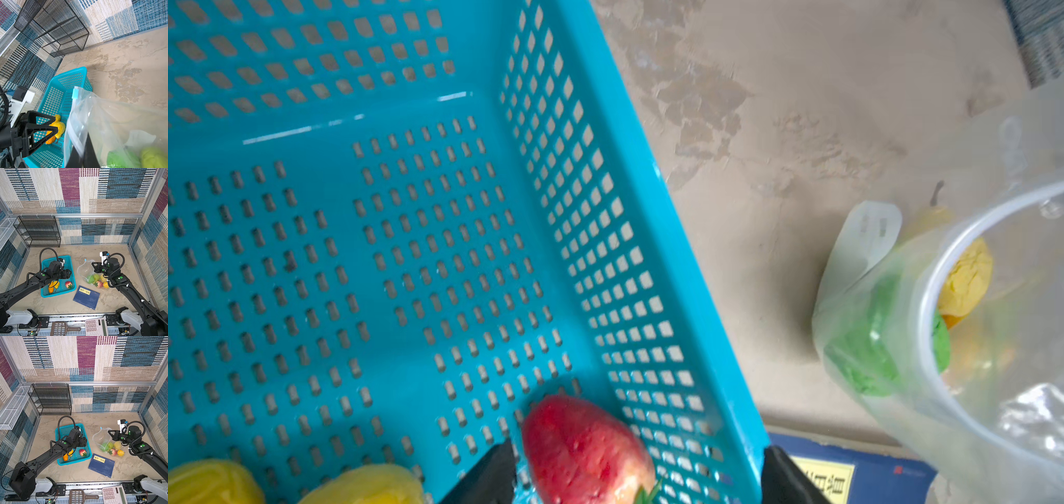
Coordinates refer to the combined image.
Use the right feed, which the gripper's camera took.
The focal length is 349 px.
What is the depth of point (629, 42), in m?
0.27
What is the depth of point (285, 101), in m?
0.18
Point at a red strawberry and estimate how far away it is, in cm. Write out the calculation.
Location: (587, 471)
Endpoints: (538, 494), (642, 443)
Apparent size = √((642 - 538)² + (494 - 443)²) = 116 px
Actual size ≈ 5.5 cm
Distance from the camera = focal length × actual size / apparent size = 349 × 5.5 / 116 = 16.5 cm
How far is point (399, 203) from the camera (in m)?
0.20
